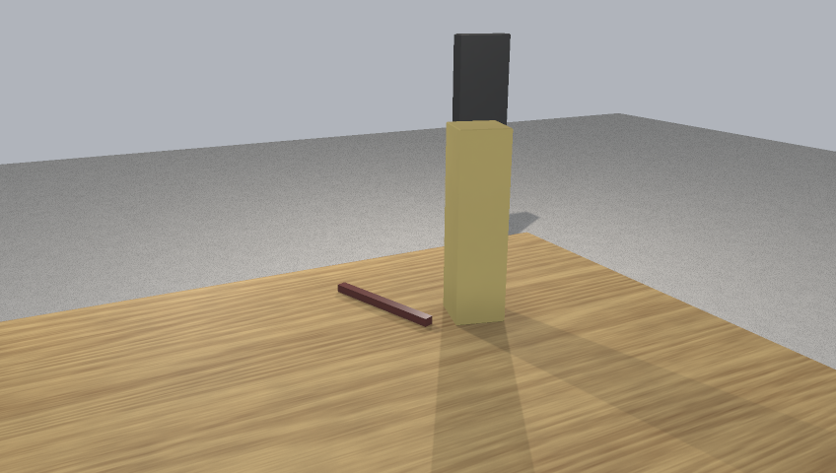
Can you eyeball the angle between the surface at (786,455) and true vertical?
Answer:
~90 degrees
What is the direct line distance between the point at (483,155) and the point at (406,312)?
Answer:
~0.162 m
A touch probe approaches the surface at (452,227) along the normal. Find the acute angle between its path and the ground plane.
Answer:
~0 degrees
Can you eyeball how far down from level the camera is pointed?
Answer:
~18 degrees
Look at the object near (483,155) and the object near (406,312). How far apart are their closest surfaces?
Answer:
~0.020 m
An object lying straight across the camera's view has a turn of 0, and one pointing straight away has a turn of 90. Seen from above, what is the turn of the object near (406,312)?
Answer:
~43 degrees
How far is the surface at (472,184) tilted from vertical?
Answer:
~0 degrees
